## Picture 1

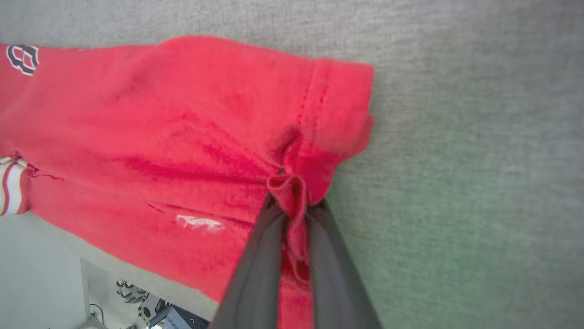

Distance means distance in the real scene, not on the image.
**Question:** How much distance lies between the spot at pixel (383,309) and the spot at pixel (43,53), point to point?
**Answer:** 10.9 inches

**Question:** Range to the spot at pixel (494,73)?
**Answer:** 2.7 inches

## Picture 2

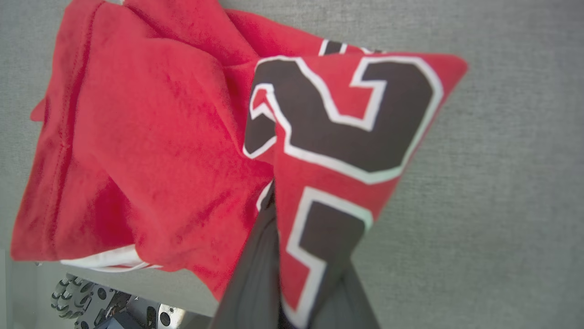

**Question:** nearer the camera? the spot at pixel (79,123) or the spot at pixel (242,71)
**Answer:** The spot at pixel (242,71)

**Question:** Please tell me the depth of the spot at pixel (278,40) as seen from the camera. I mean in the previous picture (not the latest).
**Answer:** 3.6 inches

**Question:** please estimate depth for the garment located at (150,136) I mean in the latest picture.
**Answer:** 5.3 inches

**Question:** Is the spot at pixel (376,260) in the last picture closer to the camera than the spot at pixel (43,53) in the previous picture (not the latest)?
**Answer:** Yep

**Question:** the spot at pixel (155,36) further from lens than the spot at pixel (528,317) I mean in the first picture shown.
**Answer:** Yep

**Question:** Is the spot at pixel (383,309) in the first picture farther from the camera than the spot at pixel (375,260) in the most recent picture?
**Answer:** Nope

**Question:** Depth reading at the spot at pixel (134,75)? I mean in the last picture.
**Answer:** 5.2 inches

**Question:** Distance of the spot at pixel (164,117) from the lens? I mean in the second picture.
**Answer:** 5.2 inches

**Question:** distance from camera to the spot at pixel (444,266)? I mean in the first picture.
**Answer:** 3.3 inches

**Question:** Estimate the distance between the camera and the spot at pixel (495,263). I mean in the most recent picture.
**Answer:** 4.6 inches

